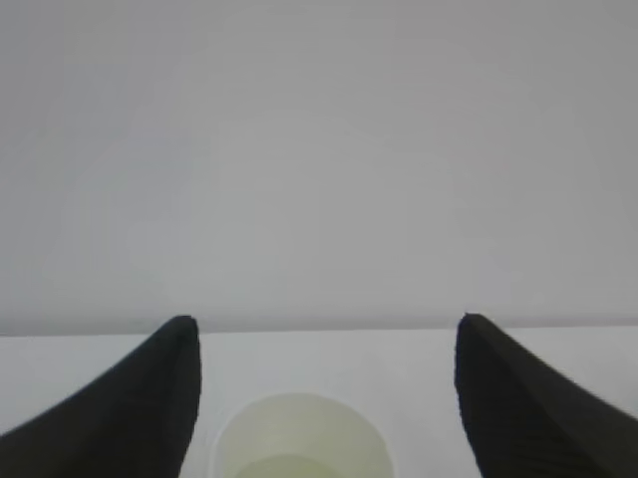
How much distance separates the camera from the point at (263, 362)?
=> 46.8 cm or so.
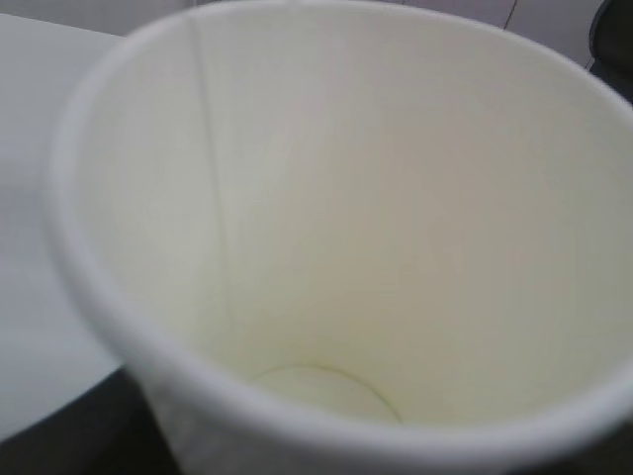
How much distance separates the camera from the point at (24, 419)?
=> 18.8 cm or so.
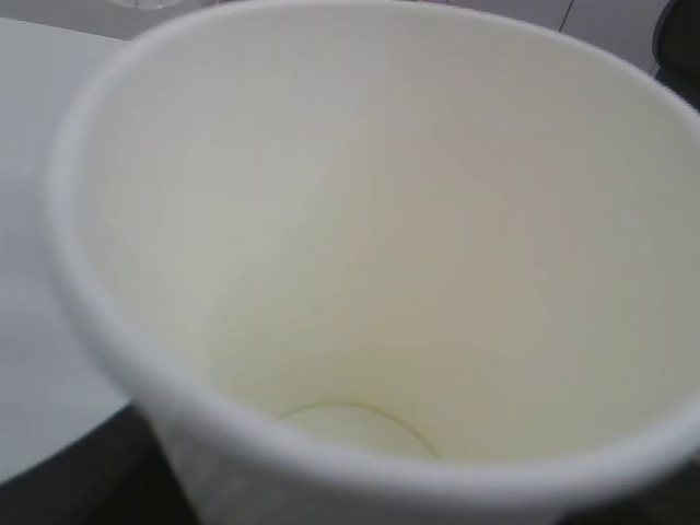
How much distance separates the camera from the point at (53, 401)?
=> 20.8 cm or so.
